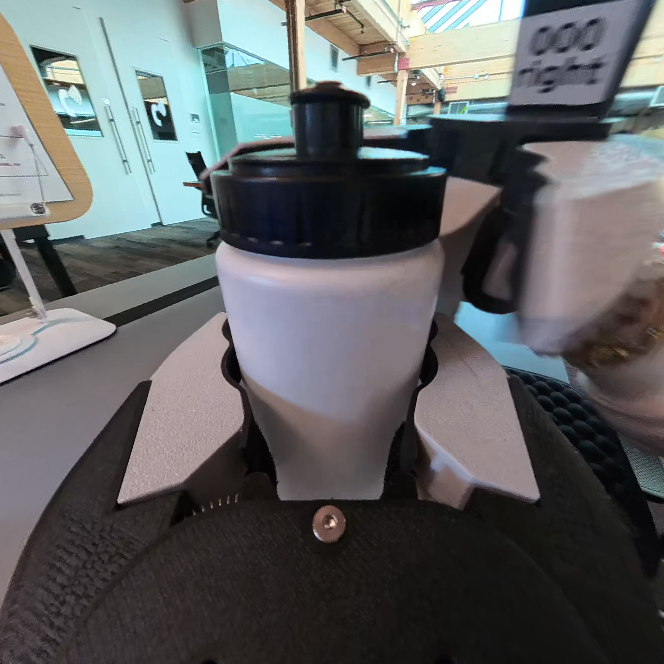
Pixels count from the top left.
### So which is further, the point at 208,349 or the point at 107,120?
the point at 107,120

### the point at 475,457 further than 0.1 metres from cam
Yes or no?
no

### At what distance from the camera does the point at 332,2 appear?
~4.709 metres

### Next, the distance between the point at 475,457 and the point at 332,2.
~7.269 metres

